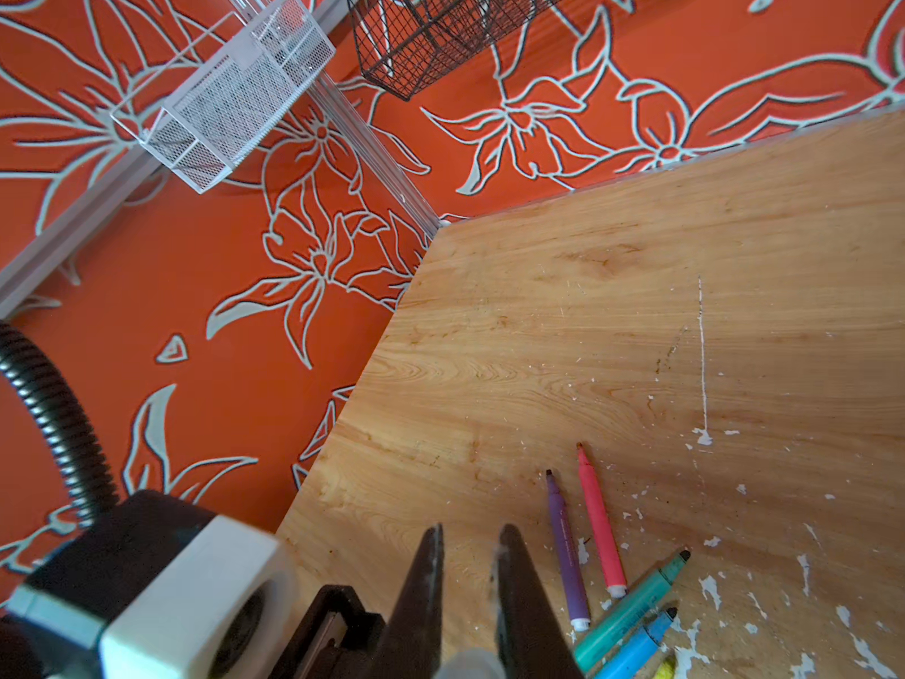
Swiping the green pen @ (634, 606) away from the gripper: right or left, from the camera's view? Right
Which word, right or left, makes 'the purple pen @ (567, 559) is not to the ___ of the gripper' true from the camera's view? Left
